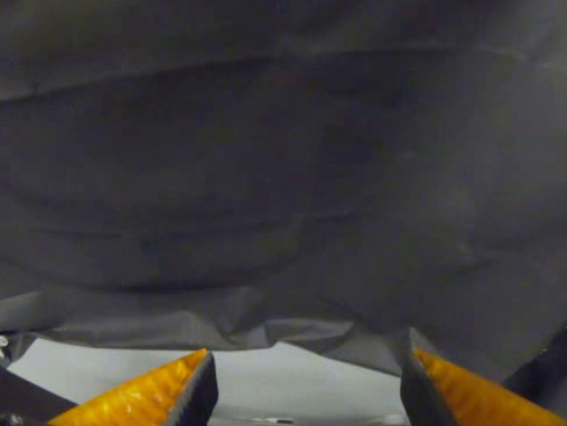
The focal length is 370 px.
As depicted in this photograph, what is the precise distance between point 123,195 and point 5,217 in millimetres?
311

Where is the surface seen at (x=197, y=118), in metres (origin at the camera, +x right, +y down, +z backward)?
(-0.103, -0.126, -0.421)

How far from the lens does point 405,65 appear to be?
0.360m

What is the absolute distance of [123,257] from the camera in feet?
2.345

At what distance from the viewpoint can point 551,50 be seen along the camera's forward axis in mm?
296

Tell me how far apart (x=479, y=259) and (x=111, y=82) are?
2.075ft

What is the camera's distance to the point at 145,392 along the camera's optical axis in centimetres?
11.2

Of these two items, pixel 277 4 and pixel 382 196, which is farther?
pixel 382 196

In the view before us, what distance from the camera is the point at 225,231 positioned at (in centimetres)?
63.6

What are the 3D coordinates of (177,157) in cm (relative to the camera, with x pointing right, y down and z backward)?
(-13.9, -8.3, -47.1)

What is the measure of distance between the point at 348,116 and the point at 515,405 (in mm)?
390

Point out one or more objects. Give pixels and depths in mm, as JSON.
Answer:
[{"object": "black cloth wall", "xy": [309, 165], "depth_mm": 492}]

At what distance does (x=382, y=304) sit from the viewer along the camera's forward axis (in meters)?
0.812

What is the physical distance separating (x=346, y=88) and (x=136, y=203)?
368mm

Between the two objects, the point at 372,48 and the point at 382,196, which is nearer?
the point at 372,48

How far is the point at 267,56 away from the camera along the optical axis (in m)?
0.355

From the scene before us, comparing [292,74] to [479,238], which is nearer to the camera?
[292,74]

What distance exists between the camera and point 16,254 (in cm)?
69.8
